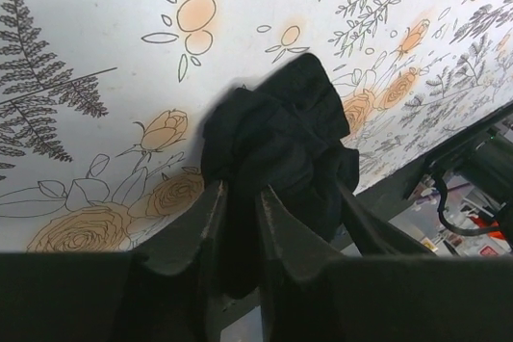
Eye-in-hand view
(1) How far must you still advance to be level with the black fabric at 273,134?
Solution: 1.1 centimetres
(2) teleop check: sideways distance from claw to the black fabric at 273,134?
Solution: 1.3 centimetres to the right
